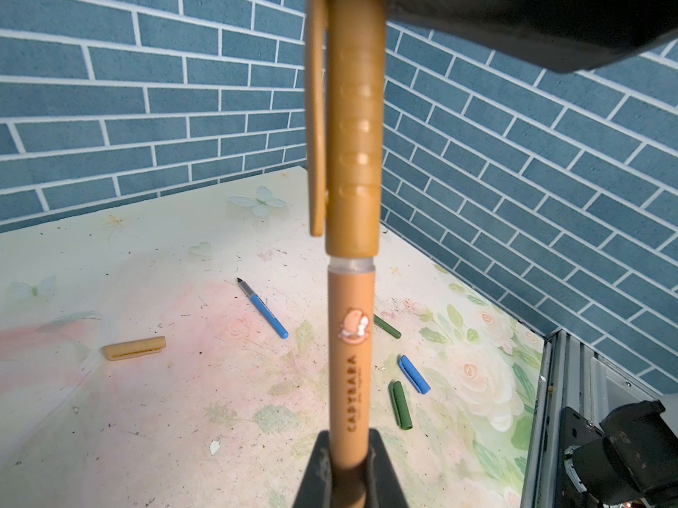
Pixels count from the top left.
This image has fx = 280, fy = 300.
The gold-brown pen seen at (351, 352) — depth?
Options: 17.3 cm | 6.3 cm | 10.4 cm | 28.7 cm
6.3 cm
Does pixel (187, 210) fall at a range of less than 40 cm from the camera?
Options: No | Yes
No
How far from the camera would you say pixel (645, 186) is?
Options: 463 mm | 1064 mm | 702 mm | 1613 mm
463 mm
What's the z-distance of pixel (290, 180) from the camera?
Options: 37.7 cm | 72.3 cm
72.3 cm
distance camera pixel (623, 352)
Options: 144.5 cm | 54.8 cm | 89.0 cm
54.8 cm
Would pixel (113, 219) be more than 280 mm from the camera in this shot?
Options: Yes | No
Yes
